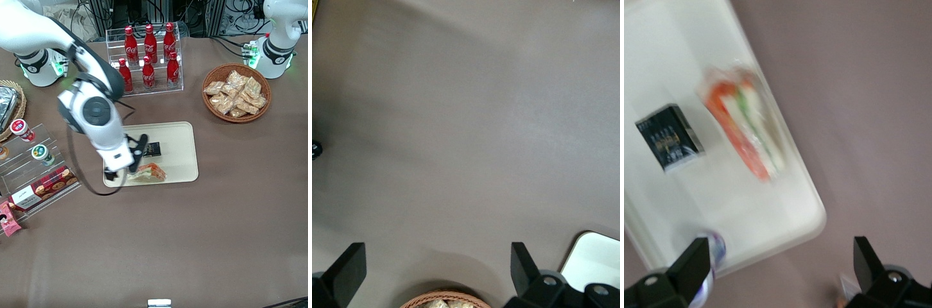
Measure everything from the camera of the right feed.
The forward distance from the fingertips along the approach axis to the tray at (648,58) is 186 millimetres.
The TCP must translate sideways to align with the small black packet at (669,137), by 153 millimetres left.
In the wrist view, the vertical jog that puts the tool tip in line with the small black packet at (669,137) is 54 millimetres up.
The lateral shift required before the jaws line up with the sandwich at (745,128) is 50 millimetres left.
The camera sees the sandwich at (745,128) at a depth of 270 millimetres.
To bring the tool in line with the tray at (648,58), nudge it left.
